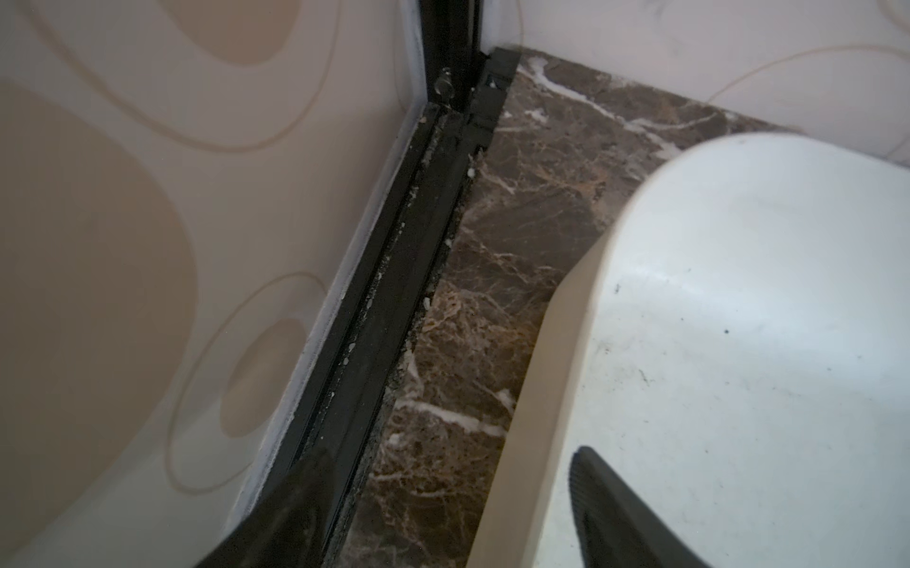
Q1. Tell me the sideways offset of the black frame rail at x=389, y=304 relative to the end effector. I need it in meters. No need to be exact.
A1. left 0.04

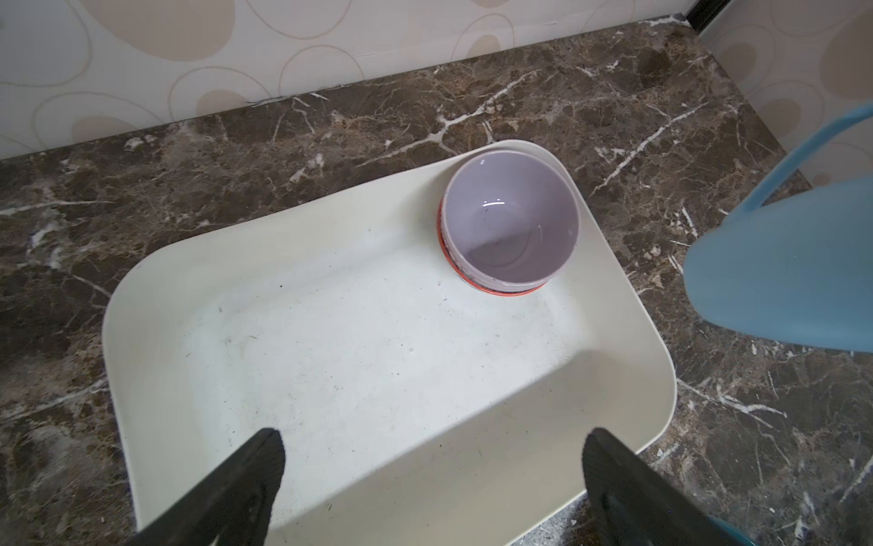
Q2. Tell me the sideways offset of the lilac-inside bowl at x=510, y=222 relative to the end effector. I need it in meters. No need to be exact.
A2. right 0.08

